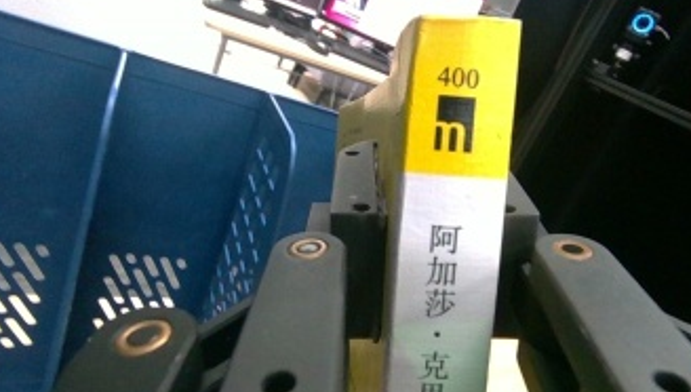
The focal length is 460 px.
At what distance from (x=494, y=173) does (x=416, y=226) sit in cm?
1.5

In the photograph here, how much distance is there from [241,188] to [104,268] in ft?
0.35

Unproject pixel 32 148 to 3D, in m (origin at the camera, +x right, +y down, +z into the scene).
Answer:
(-0.173, -0.027, 0.269)

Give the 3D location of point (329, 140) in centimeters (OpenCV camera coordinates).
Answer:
(-1.0, -3.9, 32.3)

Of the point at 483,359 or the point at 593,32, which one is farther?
the point at 593,32

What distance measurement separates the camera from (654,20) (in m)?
1.23

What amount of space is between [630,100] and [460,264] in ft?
4.82

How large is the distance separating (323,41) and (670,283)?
1.44 m

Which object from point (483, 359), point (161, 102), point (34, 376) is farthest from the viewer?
point (34, 376)

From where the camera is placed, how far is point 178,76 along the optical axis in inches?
10.72

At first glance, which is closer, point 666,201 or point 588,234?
point 666,201

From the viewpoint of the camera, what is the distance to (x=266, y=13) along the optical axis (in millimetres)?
1725

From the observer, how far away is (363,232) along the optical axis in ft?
0.28

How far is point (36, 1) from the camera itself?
1.70 metres

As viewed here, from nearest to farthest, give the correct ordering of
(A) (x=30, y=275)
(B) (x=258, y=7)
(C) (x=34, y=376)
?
(A) (x=30, y=275)
(C) (x=34, y=376)
(B) (x=258, y=7)

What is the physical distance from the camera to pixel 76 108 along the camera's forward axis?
26.4 cm

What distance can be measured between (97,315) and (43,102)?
0.16m

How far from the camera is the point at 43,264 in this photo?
30.5cm

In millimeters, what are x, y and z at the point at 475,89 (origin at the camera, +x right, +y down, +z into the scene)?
(21, -17, 72)

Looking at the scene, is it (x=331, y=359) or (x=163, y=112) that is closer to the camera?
(x=331, y=359)

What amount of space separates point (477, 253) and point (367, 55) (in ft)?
6.21

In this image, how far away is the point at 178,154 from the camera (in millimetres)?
295

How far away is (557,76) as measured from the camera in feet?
4.77
